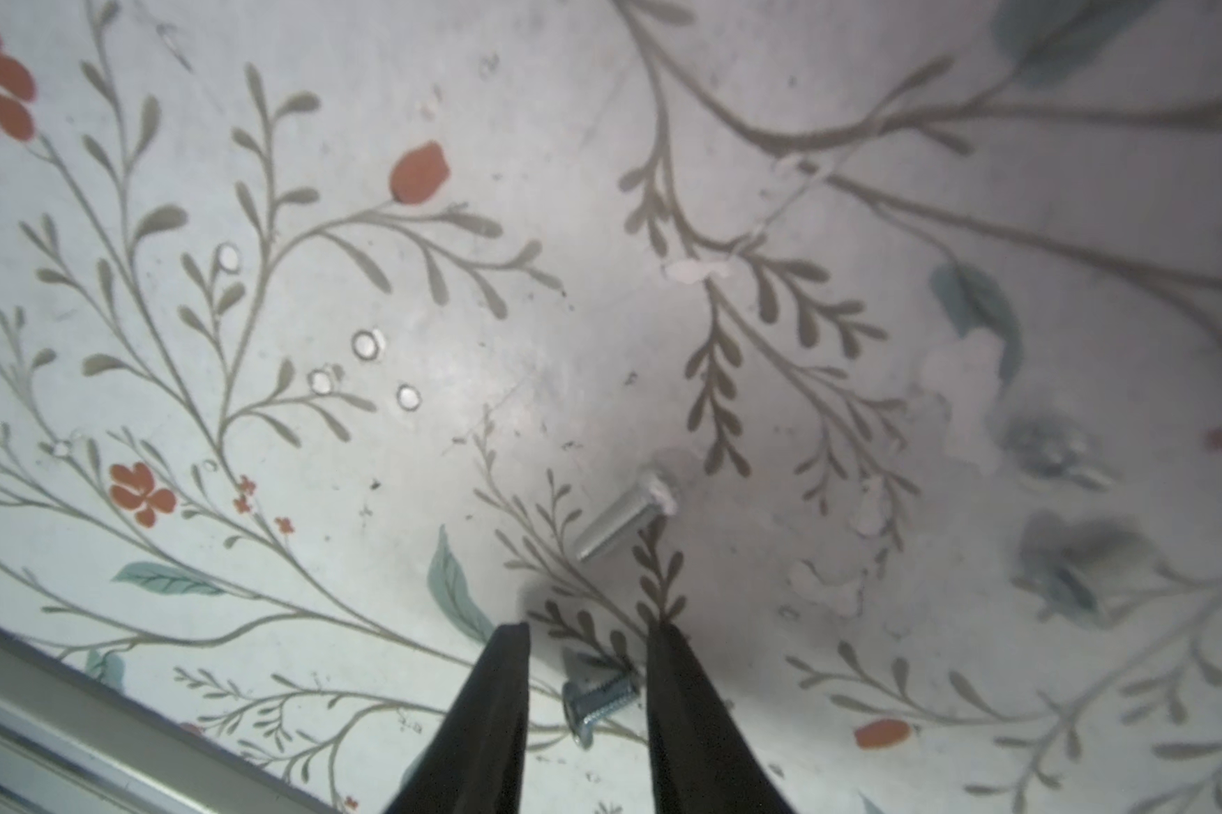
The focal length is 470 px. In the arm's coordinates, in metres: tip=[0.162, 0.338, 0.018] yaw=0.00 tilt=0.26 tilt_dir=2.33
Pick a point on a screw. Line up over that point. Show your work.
Screw: at (600, 702)
Spot straight below the gripper: (592, 634)
Offset right in the picture ≈ 0.002 m
Offset up in the picture ≈ -0.014 m
Picture right, in the arm's axes = (cos(yaw), sin(yaw)) = (cos(0.00), sin(0.00)) = (1.000, 0.000)
Picture up, in the arm's axes = (-sin(yaw), cos(yaw)) = (0.000, 1.000)
Move = offset right × picture right + offset up × picture up = 0.002 × (1.000, 0.000) + (-0.014) × (0.000, 1.000) = (0.002, -0.014) m
New position = tip + move = (0.162, 0.338) + (0.002, -0.014) = (0.164, 0.324) m
Length of the move = √(0.002² + (-0.014)²) = 0.014 m
Already lined up (within 0.02 m)? 0.014 < 0.02, so yes
